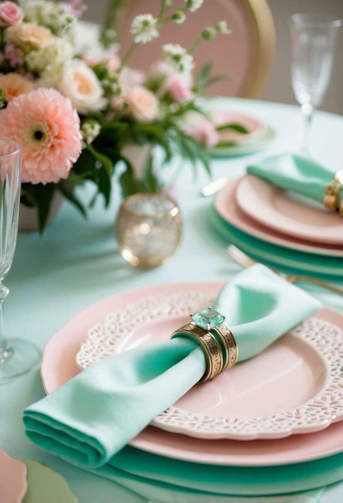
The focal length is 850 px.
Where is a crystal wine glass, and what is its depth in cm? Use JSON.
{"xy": [312, 60], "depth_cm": 109.5}
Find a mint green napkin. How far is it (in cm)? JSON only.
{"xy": [158, 373], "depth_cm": 72.8}
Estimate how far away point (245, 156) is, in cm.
119.9
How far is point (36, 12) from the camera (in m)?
0.984
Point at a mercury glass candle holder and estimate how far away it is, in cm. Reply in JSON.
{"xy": [148, 228], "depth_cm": 88.7}
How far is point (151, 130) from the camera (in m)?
0.983
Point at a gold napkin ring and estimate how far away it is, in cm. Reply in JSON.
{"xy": [212, 341], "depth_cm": 72.6}
